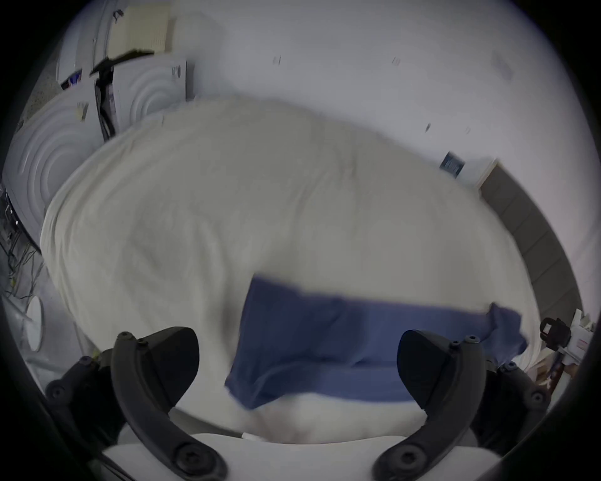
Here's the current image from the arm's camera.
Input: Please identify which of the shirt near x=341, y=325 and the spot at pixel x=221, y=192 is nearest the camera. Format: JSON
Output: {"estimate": "shirt near x=341, y=325"}
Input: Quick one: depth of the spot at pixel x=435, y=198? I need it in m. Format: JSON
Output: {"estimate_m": 0.530}
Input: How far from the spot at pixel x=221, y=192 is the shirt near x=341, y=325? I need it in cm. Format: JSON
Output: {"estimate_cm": 28.9}
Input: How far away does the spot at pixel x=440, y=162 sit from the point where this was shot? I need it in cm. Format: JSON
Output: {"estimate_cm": 88.7}
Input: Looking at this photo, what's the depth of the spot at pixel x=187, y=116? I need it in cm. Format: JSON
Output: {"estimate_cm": 50.3}
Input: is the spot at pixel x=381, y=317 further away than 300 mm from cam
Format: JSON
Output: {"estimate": false}
